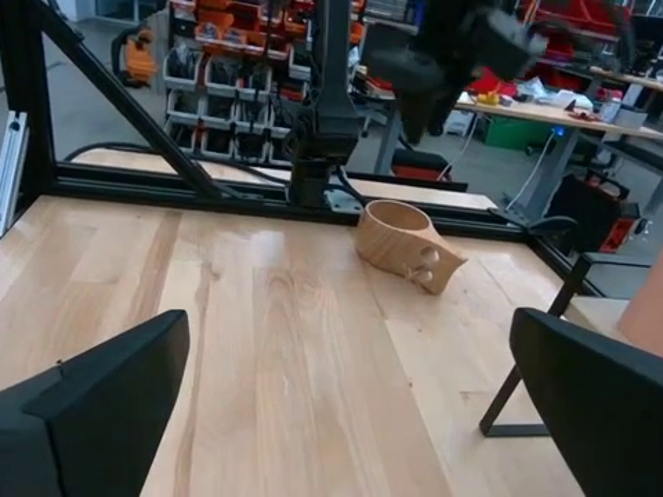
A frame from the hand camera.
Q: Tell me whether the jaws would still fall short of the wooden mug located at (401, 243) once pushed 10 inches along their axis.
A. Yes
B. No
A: A
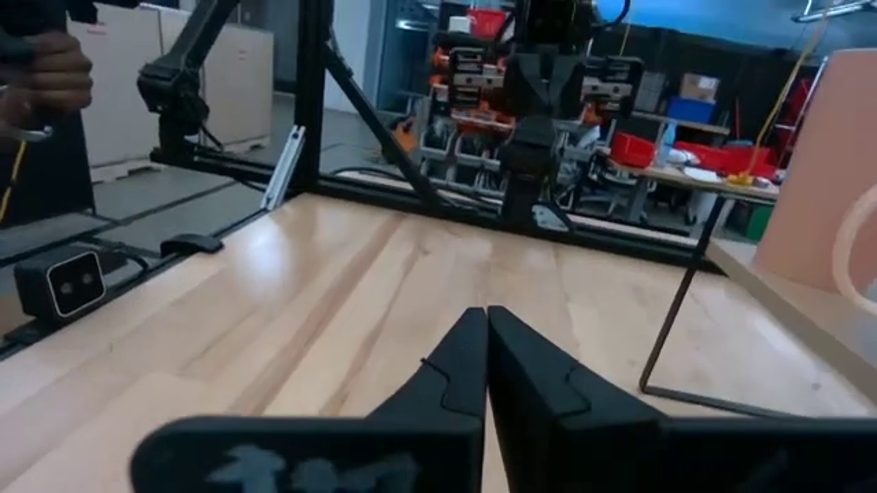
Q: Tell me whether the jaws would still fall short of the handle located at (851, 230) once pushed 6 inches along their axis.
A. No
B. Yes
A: A
